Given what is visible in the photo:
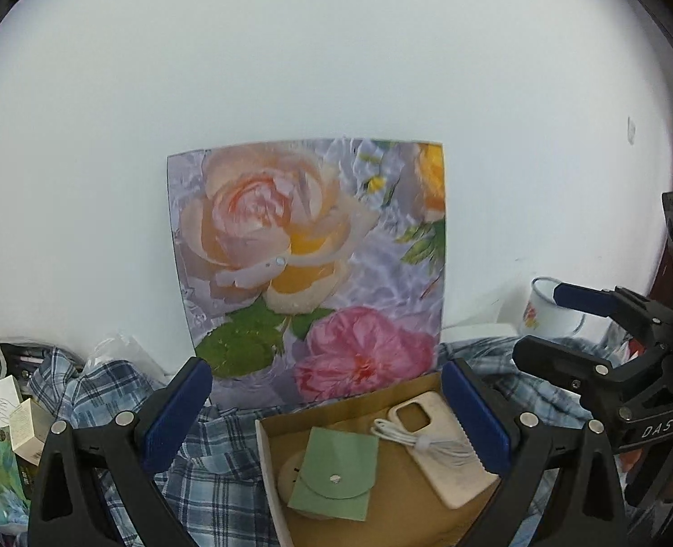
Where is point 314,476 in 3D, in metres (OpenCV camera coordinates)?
(-0.018, 0.186, 0.205)

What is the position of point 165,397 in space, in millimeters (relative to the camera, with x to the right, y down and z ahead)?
(-56, 40, 72)

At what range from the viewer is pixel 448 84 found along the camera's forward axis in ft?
0.89

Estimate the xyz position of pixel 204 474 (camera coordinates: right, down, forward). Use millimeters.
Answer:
(-136, 208, 208)

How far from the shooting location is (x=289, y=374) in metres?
0.30

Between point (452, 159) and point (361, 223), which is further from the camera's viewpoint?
point (452, 159)

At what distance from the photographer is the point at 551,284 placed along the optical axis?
407mm

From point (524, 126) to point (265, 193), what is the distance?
16.19 inches

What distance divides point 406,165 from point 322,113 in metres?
0.10

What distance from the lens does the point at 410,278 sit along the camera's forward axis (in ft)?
1.00

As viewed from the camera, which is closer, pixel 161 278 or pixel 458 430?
pixel 458 430

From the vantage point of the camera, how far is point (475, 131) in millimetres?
310

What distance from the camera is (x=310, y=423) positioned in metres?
0.27

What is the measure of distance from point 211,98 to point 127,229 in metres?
0.17

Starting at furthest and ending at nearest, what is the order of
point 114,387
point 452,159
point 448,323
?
point 448,323 > point 452,159 > point 114,387

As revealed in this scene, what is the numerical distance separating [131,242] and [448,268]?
42.9cm

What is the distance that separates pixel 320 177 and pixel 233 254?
11.3 centimetres

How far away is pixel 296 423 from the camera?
0.26m

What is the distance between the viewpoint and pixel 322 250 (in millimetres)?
278

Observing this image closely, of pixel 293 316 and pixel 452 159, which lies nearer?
pixel 293 316

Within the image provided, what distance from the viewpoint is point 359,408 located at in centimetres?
28.2

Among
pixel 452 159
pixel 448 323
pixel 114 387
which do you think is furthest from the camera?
pixel 448 323

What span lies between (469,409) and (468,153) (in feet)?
1.14
